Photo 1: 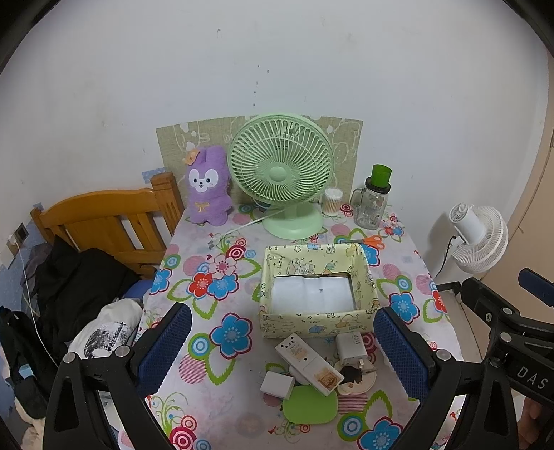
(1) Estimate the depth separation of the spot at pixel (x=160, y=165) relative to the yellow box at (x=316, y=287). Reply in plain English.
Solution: Just about 16.0 centimetres.
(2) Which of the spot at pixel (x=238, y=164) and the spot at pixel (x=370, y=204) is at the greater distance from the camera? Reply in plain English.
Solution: Looks like the spot at pixel (x=370, y=204).
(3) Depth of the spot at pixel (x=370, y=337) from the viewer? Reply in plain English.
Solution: Somewhere near 37.0 centimetres.
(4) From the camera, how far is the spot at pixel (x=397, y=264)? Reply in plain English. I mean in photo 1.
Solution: The spot at pixel (x=397, y=264) sits about 51.4 centimetres away.
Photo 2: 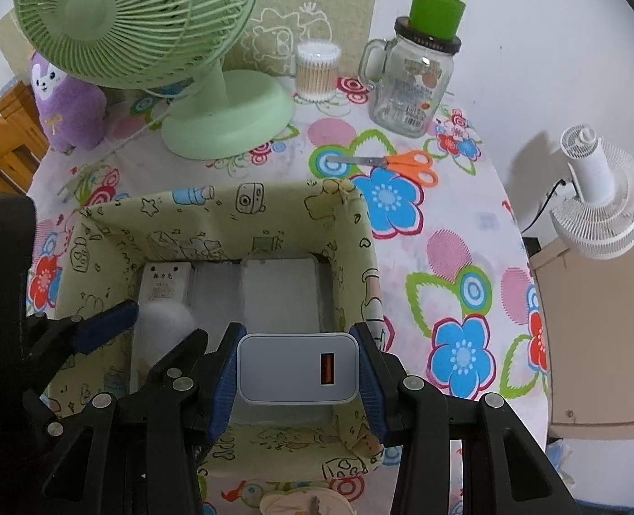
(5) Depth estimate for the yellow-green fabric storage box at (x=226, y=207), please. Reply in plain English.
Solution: Looks like 16.0 centimetres.
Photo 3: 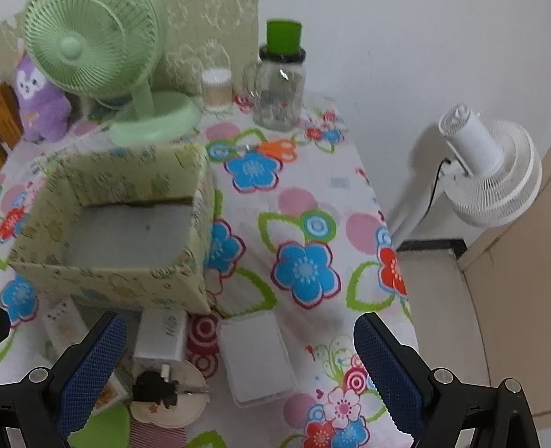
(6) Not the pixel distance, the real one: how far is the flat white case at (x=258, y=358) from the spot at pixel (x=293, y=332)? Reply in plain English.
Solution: Around 5.9 centimetres.
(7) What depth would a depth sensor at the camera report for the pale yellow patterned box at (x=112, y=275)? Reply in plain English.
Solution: Estimated at 19.9 centimetres.
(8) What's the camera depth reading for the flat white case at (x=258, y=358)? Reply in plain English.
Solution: About 23.8 centimetres from the camera.
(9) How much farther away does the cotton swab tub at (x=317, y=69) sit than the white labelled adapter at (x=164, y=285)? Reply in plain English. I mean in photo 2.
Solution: Around 8.9 centimetres deeper.
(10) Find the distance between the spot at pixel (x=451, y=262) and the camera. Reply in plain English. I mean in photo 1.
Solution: Roughly 101.8 centimetres from the viewpoint.
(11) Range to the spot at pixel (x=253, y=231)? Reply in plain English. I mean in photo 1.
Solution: Approximately 62.0 centimetres.
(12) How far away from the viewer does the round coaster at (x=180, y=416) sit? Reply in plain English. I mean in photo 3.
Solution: About 21.3 centimetres.
